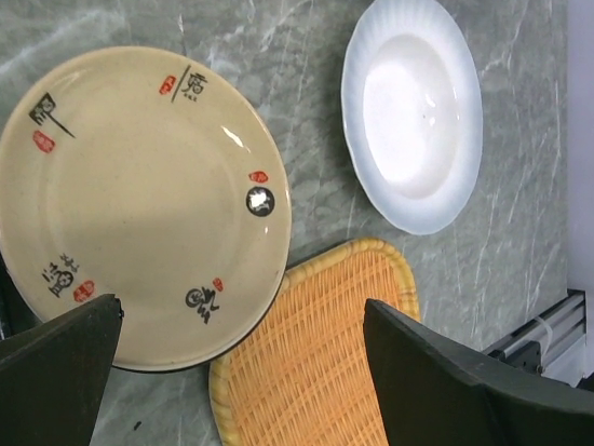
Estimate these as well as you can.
Question: Suppose the white plate at column 412, row 103 gets nudged to the right in the picture; would it end up more centred?
Answer: no

Question: Which way should the camera pan to push the tan plate at column 140, row 184 further from the centre of the view, right or left?
Answer: right

Question: Drag the white plate at column 412, row 103 horizontally toward the nearest side edge of the frame. Which of its sides is at the front, left or right?
Answer: right

